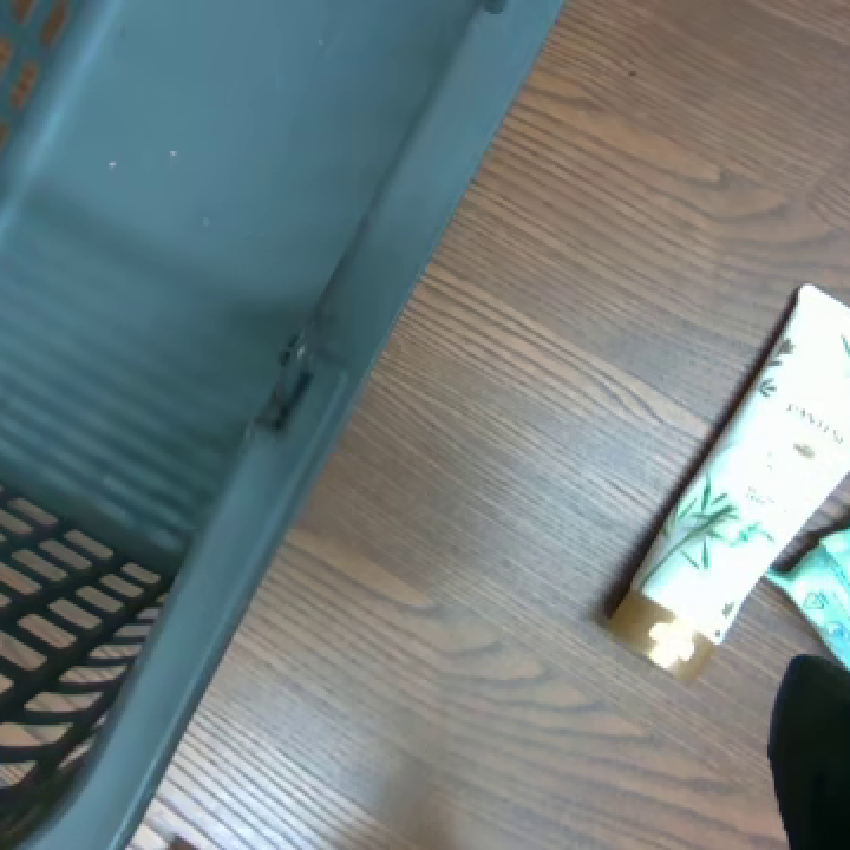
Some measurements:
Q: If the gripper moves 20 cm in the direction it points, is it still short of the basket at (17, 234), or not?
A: Yes
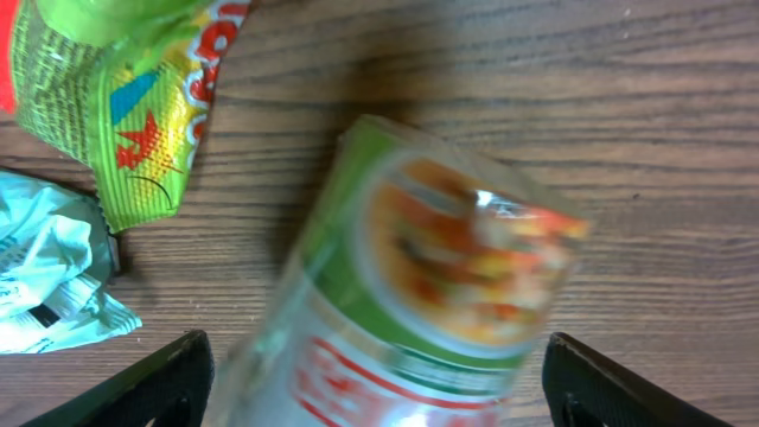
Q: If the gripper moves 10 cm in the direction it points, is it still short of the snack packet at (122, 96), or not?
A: No
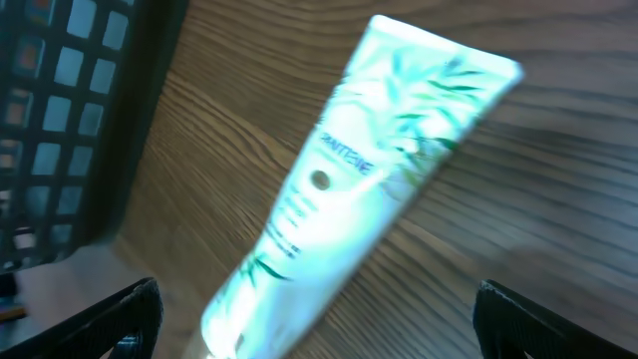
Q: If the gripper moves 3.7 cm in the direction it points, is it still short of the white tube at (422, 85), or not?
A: Yes
